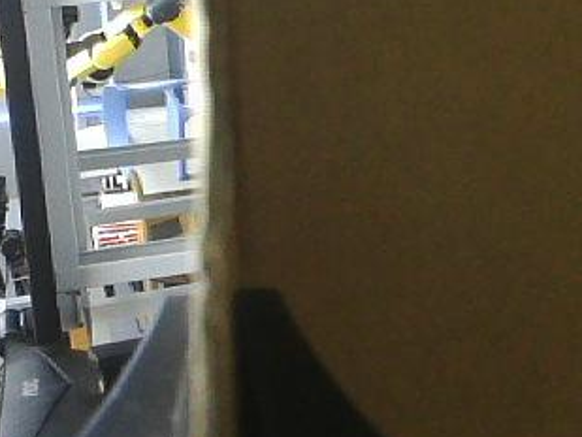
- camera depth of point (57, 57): 5.4 ft
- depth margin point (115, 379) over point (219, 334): 5.3 ft
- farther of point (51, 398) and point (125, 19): Point (125, 19)
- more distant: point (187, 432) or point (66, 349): Point (66, 349)
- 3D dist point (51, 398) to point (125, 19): 6.6 ft
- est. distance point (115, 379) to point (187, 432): 5.5 ft
